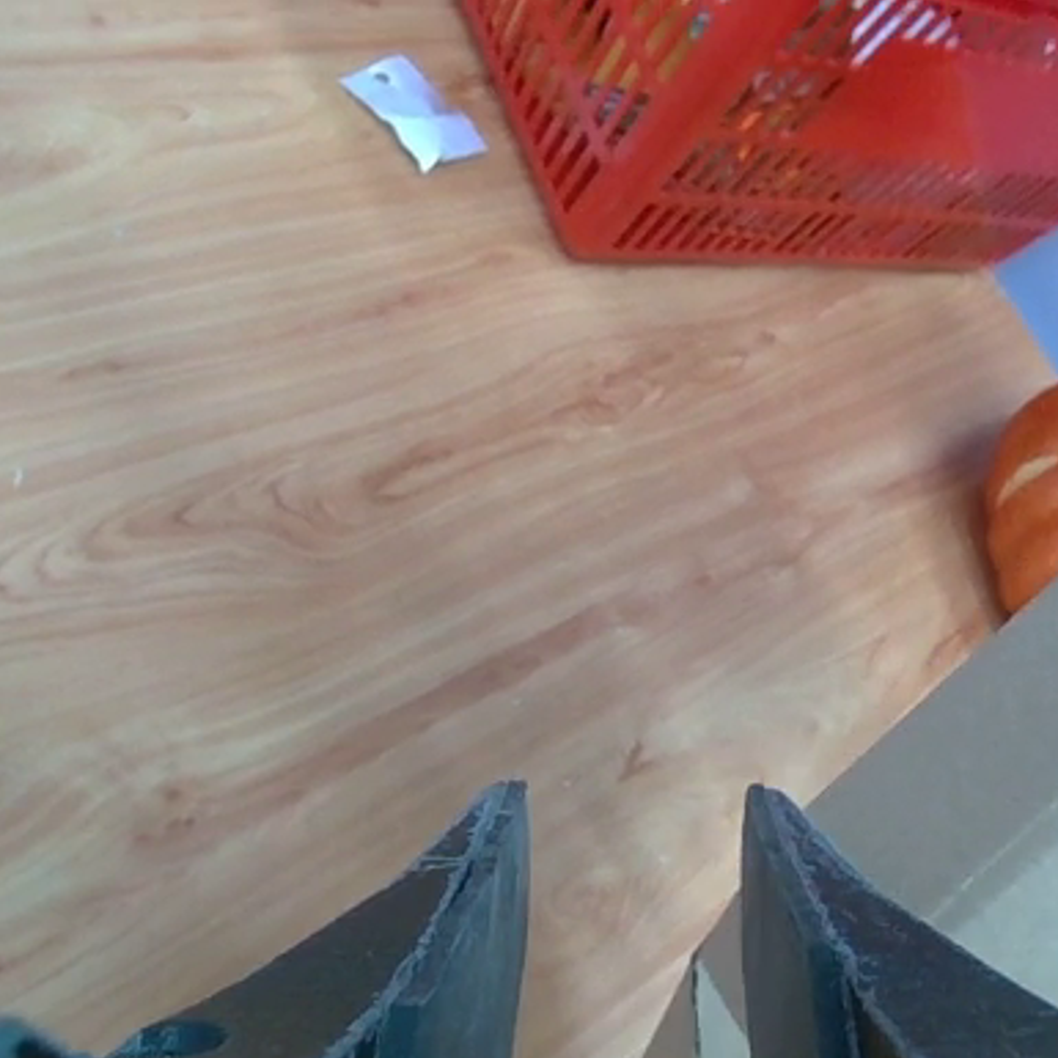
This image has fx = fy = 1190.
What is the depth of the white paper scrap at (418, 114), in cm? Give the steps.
Actual size: about 6.3 cm
Edge pixels: (372, 64), (457, 158)
Apparent size = sqrt((457 - 372)^2 + (158 - 64)^2) = 127 px
Distance from the camera = focal length * actual size / apparent size = 1190 * 6.3 / 127 = 59.0 cm
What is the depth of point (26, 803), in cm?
38.8
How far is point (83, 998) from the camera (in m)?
0.375
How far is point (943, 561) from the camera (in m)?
0.701
